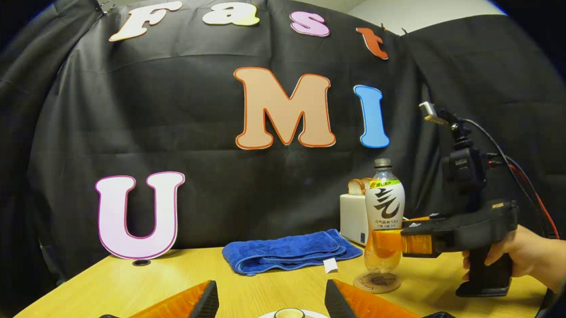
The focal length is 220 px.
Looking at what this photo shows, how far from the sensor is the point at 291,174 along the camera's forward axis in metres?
0.732

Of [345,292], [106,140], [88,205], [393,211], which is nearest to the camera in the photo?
[345,292]

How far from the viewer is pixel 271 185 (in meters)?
0.711

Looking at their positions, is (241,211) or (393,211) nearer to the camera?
(393,211)

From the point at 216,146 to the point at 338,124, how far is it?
461 mm

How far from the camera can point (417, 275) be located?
30.9cm

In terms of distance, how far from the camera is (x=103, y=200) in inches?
19.41

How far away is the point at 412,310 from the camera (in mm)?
192

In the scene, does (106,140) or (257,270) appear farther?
(106,140)

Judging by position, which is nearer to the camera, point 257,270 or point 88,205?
point 257,270

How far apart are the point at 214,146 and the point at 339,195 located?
1.617ft

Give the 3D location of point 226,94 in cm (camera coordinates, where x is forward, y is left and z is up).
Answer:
(67.9, 18.3, 25.0)

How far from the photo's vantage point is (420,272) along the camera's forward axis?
12.61 inches

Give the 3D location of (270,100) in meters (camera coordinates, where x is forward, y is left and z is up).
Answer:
(0.702, 0.039, 0.227)

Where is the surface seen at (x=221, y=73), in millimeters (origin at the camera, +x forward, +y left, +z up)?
(678, 205, 344)

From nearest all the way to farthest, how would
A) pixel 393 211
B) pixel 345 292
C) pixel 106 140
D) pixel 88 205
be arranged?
pixel 345 292 → pixel 393 211 → pixel 88 205 → pixel 106 140

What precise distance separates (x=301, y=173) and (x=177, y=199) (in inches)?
16.75

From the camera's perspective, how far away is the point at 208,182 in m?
0.646

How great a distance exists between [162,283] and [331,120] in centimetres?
78.4

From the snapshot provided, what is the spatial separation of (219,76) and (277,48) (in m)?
0.284

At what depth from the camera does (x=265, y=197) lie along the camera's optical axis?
0.704 meters

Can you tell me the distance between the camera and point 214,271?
42.0cm

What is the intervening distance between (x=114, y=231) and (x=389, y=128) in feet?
3.798
